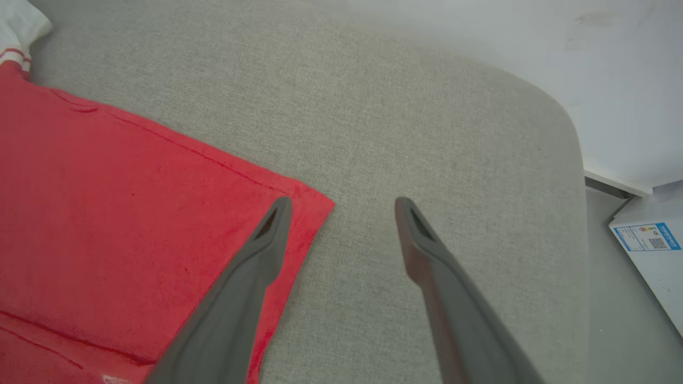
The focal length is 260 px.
- farther of point (449, 136) and point (156, 285): point (449, 136)
- point (563, 221) depth (from camera): 0.249m
- d(point (156, 285), point (193, 76)): 0.176m
- point (448, 40) distance to camera: 0.423m
- est. distance point (449, 136) to point (487, 181): 0.056m
- point (448, 40) ↔ point (175, 294) distance: 0.498m
- which nearer point (193, 76) or point (175, 294): point (175, 294)
